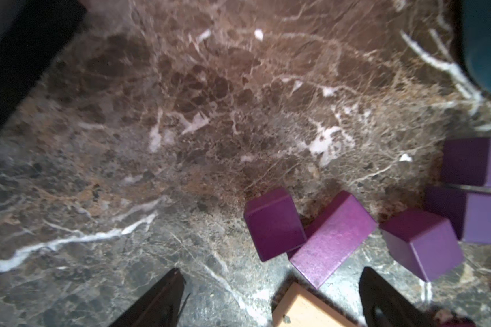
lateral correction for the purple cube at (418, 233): right
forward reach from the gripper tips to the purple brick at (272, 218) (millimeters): 24
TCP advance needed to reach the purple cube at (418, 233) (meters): 0.027
